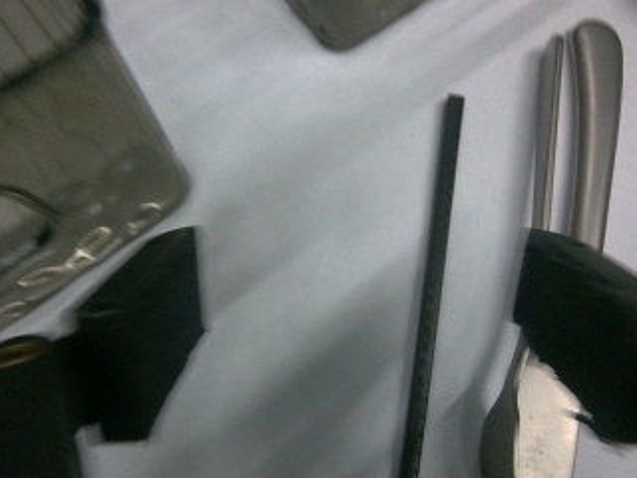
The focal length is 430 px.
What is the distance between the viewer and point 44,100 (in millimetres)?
76

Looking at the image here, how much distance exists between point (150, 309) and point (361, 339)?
0.078 meters

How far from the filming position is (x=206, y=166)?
0.150 meters

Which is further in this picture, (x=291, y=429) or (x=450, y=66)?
(x=450, y=66)

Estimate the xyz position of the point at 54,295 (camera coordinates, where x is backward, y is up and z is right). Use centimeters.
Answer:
(-13.2, -1.7, -8.1)

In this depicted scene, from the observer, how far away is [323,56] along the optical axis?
0.164m

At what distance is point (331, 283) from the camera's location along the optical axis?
0.457 ft

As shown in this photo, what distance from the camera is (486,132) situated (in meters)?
0.157

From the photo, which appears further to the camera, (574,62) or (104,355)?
(574,62)

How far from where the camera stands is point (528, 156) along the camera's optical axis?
0.508ft

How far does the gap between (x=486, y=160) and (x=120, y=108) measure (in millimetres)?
120

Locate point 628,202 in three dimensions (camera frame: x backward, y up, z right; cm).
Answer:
(-15.2, 1.3, 10.9)

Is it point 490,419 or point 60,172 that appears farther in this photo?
point 490,419

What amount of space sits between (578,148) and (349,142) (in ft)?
0.269

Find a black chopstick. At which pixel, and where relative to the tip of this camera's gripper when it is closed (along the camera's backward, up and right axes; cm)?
(428,299), offset (-2.5, -1.2, 2.6)

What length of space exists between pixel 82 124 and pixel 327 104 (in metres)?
0.092

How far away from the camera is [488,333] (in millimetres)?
136

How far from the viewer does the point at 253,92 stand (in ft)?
0.521
